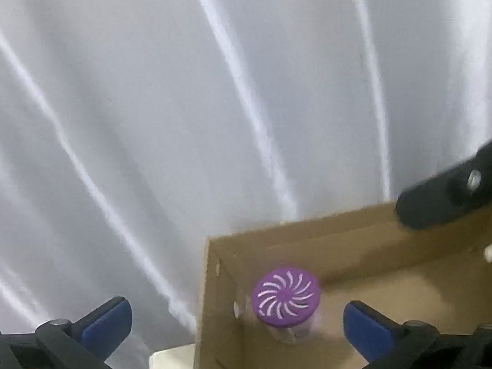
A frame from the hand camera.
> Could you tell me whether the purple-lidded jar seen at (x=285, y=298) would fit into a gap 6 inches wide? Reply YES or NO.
YES
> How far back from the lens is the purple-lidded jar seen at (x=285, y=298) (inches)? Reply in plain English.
Roughly 12.2 inches from the viewpoint.
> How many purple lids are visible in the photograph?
One
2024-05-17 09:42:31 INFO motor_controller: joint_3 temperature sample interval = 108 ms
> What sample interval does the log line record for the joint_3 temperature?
108 ms
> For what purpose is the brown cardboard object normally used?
It is normally used for storing or transporting items.
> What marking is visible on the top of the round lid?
White curved radiating stripes
